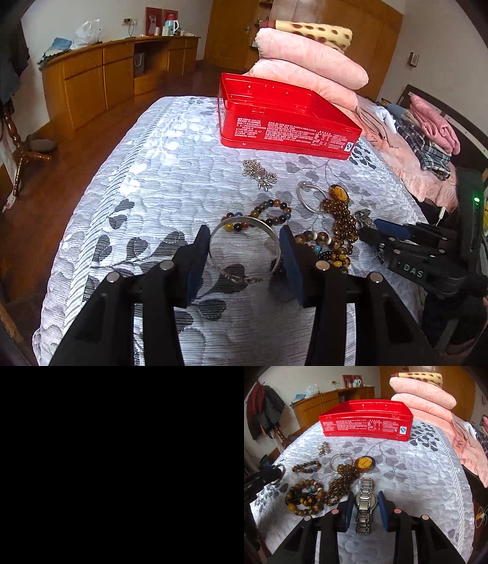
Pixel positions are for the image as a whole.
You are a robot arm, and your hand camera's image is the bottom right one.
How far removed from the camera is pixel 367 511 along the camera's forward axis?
0.369 ft

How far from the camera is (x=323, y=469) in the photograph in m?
0.171

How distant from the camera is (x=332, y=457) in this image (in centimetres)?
18.1

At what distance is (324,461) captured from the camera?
185 mm

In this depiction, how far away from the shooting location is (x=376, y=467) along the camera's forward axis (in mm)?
165

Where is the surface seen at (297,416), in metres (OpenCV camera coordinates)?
(-1.291, -0.998, 1.191)

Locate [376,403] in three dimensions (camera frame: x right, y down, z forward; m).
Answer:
(0.048, -0.286, 0.332)

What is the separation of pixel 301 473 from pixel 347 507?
149 mm

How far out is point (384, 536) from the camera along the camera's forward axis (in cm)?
9.2

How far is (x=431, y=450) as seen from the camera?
18.7 cm

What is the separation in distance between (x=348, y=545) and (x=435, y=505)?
0.448 ft

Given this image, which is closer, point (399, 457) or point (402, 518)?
point (402, 518)

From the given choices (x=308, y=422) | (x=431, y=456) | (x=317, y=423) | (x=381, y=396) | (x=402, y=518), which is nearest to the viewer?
(x=402, y=518)

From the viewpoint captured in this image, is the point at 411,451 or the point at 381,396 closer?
the point at 411,451

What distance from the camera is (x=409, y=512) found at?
0.108m

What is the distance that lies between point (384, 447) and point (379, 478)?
0.277ft

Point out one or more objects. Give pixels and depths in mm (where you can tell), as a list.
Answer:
- grey-and-white leaf-patterned bedspread (419, 475): 145 mm
- open red tin (366, 418): 190 mm
- thin silver hoop (341, 462)
- metal watch (366, 501): 117 mm
- multicoloured bead bracelet (306, 467)
- oval yellow pendant (365, 463): 162 mm

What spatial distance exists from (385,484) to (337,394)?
6.436 ft
